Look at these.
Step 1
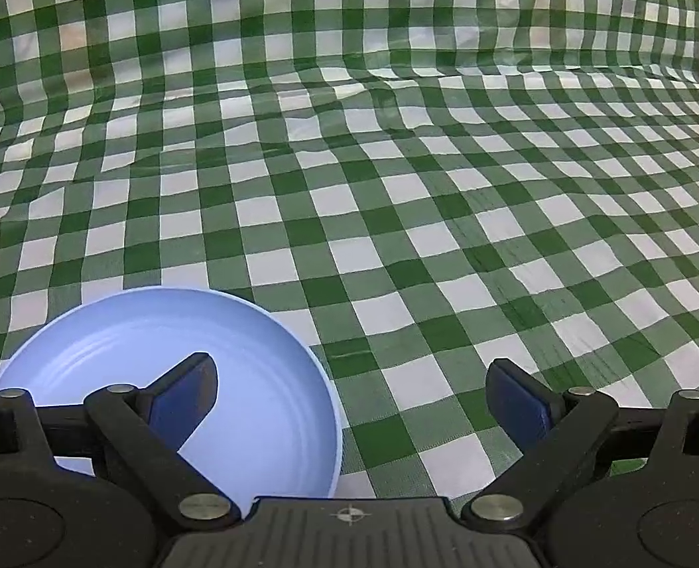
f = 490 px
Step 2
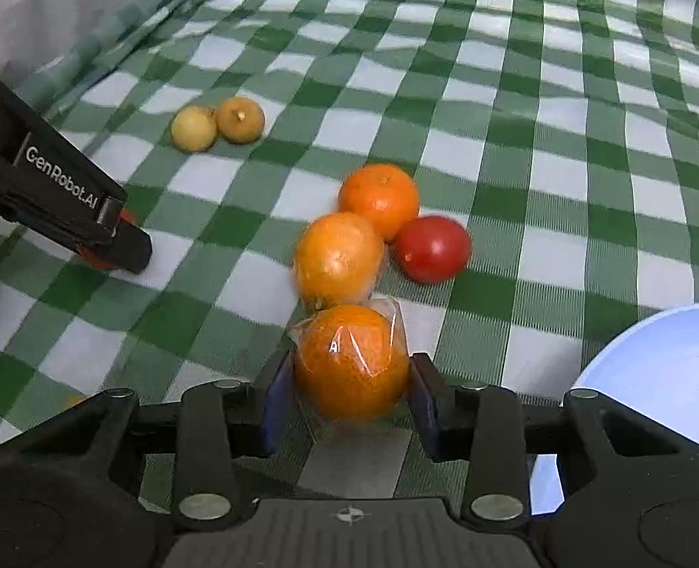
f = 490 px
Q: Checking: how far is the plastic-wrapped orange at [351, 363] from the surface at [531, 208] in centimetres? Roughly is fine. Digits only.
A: 15
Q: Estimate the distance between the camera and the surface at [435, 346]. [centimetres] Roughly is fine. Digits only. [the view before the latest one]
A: 30
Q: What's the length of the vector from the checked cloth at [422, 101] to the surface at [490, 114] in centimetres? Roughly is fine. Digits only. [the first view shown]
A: 8
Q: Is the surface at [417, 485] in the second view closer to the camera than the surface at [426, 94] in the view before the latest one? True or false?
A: true
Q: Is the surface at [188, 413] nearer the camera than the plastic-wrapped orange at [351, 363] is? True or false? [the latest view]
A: true
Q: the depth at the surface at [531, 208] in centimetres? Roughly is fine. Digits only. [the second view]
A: 24
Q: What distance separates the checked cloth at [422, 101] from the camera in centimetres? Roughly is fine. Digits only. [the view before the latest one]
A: 50
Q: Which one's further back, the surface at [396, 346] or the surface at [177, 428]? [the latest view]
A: surface at [396, 346]
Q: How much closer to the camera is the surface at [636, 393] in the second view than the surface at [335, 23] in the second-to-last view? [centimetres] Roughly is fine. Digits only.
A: 37
